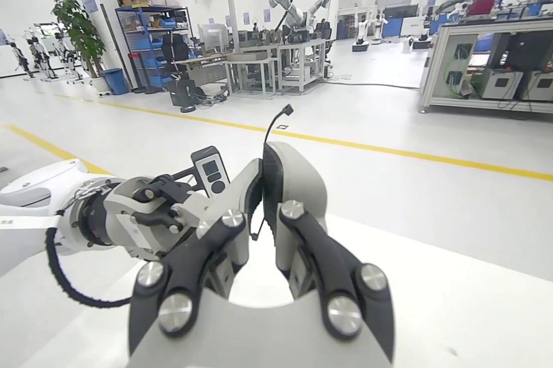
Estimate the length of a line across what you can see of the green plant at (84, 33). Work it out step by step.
Actual size ~ 53.4 cm
Edges: (71, 41), (94, 27)
Apparent size = sqrt((94 - 71)**2 + (41 - 27)**2) = 27 px
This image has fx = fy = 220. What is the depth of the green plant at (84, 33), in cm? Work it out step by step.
Distance from the camera = focal length * actual size / apparent size = 220 * 53.4 / 27 = 435.1 cm
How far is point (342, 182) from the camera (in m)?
1.72
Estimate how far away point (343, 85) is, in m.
4.07
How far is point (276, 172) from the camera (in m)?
0.10
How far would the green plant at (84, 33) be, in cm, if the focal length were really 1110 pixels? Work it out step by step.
Distance from the camera = focal length * actual size / apparent size = 1110 * 53.4 / 27 = 2195.3 cm
